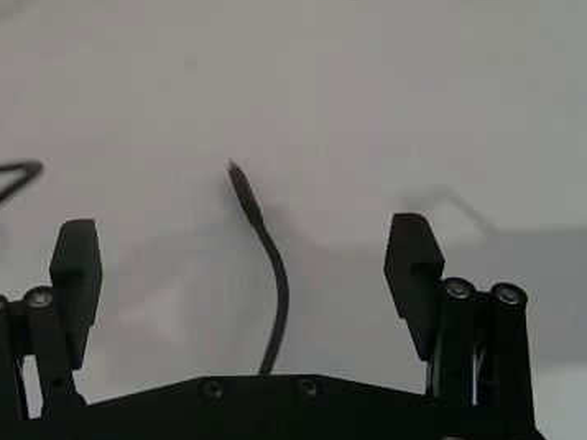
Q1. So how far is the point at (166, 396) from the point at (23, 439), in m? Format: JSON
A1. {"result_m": 0.025}

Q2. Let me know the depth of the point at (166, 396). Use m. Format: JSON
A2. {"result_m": 0.113}

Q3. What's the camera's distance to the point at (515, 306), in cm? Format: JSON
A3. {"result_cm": 15.6}

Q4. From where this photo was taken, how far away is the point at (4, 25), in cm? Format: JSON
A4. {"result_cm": 46.0}

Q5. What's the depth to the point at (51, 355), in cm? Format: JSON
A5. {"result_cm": 14.1}

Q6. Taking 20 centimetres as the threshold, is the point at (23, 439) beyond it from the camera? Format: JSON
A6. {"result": false}

